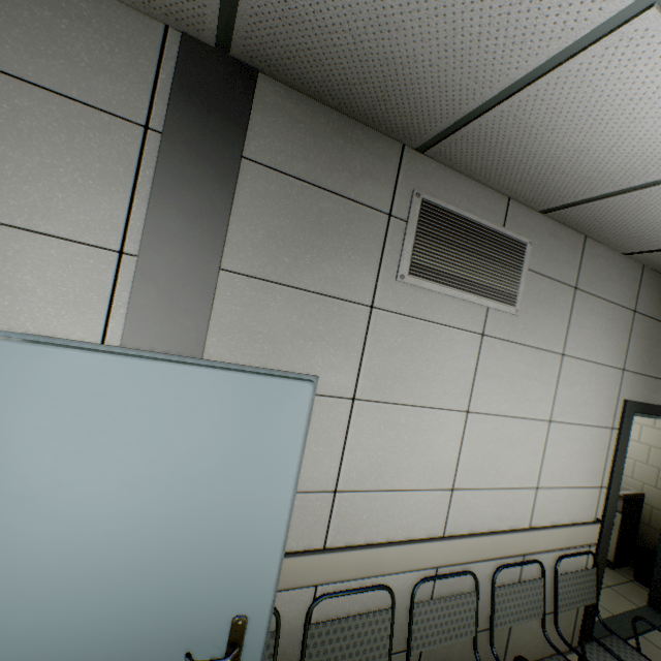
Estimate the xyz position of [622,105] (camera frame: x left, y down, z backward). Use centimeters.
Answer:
(-107, -82, -121)

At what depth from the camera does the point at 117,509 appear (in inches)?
46.1

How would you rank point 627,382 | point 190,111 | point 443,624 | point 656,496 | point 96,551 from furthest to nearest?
point 656,496
point 627,382
point 443,624
point 190,111
point 96,551

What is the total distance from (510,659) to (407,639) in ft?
3.97

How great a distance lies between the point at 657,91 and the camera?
1128 millimetres

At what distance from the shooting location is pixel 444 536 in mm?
2002

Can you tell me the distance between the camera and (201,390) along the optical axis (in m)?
1.24

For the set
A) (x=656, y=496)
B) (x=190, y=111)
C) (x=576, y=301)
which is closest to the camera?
(x=190, y=111)

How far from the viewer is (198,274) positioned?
4.42ft

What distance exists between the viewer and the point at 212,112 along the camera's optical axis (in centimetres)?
132

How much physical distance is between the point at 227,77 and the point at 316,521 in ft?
6.72

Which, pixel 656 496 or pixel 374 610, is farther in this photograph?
pixel 656 496

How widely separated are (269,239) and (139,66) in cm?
77

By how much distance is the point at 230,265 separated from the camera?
1.42 metres

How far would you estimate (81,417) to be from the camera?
1119mm

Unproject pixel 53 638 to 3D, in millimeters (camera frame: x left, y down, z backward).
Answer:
(948, 1054, -1130)

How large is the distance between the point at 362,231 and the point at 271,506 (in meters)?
1.32

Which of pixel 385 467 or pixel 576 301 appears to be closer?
pixel 385 467

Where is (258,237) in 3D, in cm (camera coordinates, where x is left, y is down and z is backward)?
(32, -41, -146)

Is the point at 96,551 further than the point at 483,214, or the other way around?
the point at 483,214

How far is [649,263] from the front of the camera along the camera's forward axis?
2.63 meters

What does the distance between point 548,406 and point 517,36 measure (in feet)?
7.22

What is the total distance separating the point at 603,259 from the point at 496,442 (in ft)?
5.35
